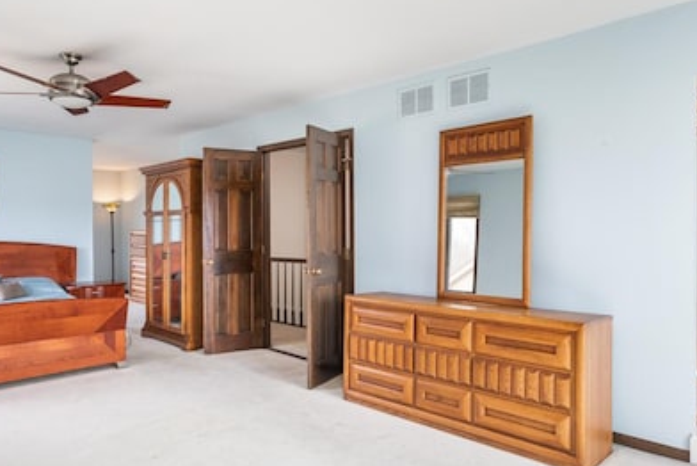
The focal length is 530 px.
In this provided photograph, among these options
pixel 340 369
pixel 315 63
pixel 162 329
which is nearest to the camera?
pixel 315 63

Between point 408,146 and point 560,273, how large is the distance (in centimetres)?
161

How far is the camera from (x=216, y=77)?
14.6 feet

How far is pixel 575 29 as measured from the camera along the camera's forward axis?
3515 mm

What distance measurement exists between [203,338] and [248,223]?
135cm

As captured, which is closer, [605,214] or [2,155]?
[605,214]

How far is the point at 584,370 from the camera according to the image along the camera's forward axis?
293cm

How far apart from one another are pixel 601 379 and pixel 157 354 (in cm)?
426

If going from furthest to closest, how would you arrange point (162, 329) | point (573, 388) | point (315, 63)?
point (162, 329) > point (315, 63) > point (573, 388)

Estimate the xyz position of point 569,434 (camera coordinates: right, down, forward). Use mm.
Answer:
(1198, 1102, 2951)

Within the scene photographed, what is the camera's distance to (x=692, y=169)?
123 inches

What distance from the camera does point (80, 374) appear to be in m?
4.69

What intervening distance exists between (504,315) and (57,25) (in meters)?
3.27

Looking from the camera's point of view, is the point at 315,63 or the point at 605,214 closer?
the point at 605,214

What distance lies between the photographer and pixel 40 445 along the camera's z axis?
3.10 meters

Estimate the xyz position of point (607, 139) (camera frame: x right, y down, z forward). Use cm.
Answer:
(161, -58, 343)

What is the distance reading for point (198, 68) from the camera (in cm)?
420

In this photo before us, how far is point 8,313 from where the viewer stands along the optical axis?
4.15m

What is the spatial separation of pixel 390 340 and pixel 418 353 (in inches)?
10.2

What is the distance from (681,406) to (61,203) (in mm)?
6827

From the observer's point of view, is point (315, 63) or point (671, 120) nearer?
point (671, 120)

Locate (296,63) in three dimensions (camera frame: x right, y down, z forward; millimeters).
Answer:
(-418, -1321, 4145)

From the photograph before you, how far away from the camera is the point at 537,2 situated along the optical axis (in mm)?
3109
